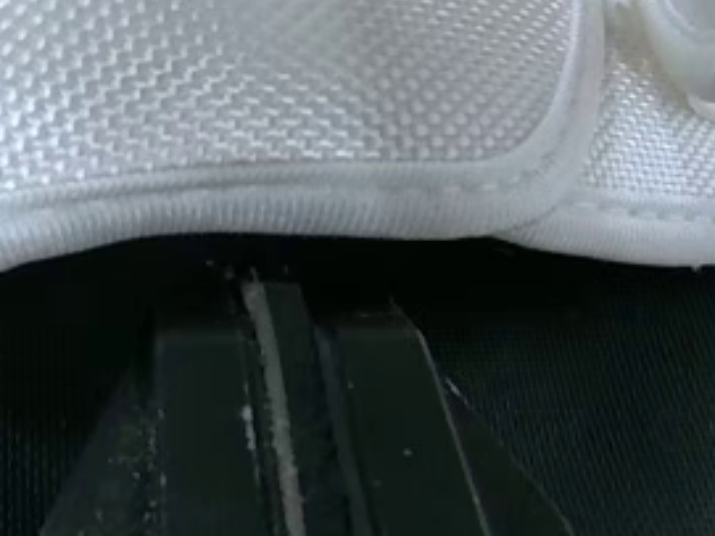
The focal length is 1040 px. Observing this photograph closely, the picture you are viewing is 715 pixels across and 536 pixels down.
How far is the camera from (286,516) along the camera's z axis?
61 mm

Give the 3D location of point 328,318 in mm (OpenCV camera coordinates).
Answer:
(-2, 4, 77)

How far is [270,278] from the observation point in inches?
3.65

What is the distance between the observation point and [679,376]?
0.397 ft

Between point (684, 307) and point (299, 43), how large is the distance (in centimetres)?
5.9

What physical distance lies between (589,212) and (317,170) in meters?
0.03

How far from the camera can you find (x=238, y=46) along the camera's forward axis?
3.35 inches

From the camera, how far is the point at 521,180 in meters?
0.10

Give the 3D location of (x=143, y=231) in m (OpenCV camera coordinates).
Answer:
(-0.017, -0.003, 0.080)

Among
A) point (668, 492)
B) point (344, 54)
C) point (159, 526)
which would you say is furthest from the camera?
point (668, 492)

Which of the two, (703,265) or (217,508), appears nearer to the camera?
(217,508)

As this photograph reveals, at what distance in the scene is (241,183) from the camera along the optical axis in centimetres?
8.2

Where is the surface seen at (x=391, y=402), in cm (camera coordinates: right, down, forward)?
(0.2, 0.9, 6.9)

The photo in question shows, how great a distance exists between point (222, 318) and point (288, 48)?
0.083 ft

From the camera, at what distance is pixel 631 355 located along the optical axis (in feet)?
0.39

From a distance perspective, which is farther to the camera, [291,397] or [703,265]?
[703,265]

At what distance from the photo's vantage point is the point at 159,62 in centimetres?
8.2

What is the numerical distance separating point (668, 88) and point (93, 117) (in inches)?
2.72

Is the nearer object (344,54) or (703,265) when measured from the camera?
(344,54)

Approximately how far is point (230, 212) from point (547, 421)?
4.6cm

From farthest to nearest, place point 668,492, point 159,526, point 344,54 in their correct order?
point 668,492 → point 344,54 → point 159,526

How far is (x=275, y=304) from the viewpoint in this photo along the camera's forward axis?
0.258 ft
